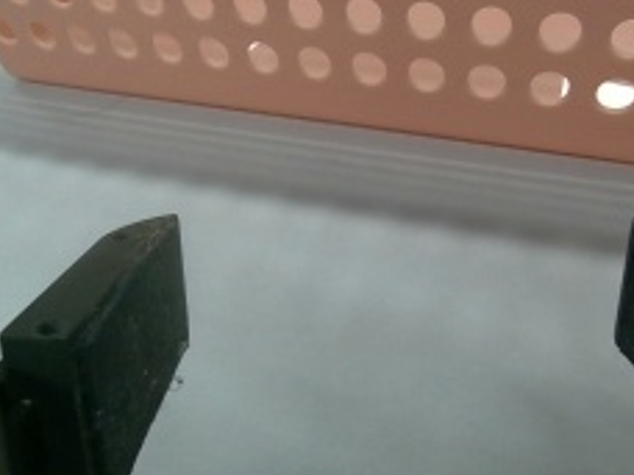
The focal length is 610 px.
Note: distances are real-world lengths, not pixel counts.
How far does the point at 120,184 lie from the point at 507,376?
0.12 m

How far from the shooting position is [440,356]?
12.4 centimetres

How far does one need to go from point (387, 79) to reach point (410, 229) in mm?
40

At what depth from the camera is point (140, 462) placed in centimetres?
12.0

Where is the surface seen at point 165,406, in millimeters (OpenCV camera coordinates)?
(-31, 35, 127)

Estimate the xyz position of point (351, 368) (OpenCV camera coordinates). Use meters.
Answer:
(0.007, 0.027, 0.126)

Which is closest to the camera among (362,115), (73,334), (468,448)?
(73,334)

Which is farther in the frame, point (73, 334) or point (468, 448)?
point (468, 448)

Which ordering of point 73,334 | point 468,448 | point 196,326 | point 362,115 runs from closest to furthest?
point 73,334 → point 468,448 → point 196,326 → point 362,115

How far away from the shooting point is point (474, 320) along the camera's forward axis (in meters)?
0.13

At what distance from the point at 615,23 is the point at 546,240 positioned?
49 millimetres

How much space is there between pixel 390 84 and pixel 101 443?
11.4 cm

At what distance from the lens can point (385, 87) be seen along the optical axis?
6.15 inches

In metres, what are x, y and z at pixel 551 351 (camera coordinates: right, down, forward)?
(0.048, 0.023, 0.121)

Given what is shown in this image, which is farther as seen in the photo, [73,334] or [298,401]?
[298,401]

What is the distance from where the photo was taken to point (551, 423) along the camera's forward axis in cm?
11.2

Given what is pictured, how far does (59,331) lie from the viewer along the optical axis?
0.07m

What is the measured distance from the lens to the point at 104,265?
82mm

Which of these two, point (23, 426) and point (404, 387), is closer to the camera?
point (23, 426)

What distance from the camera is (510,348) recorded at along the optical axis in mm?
123

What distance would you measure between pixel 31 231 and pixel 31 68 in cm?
6.8

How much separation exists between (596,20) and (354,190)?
69 mm

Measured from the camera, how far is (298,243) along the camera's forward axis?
149 mm
